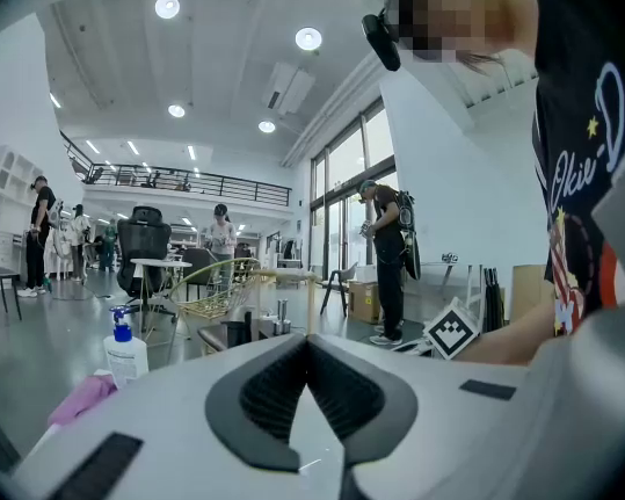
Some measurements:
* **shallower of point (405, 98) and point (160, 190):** Point (405, 98).
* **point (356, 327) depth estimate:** 1.90 m.
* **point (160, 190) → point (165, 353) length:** 5.64 m.
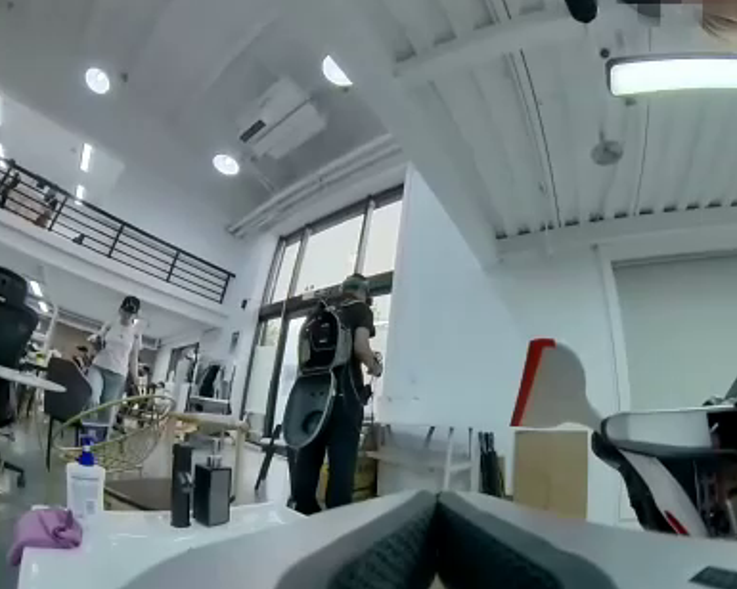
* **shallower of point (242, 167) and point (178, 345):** Point (242, 167).
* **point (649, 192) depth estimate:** 1.68 m.
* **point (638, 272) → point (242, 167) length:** 6.56 m.
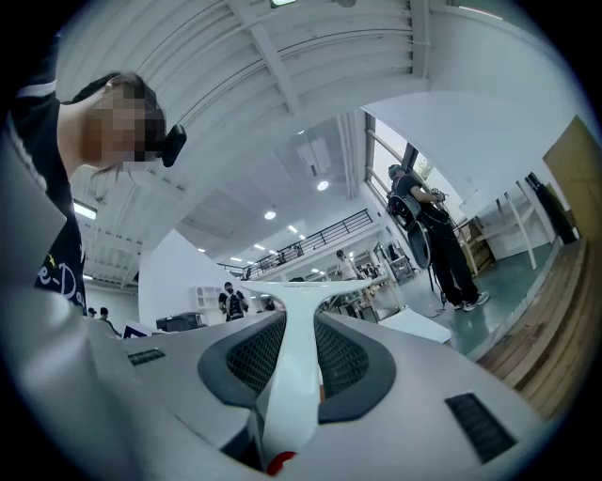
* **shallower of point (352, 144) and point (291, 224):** Point (352, 144).
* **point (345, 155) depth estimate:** 4.63 m.
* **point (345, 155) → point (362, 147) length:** 0.68 m.
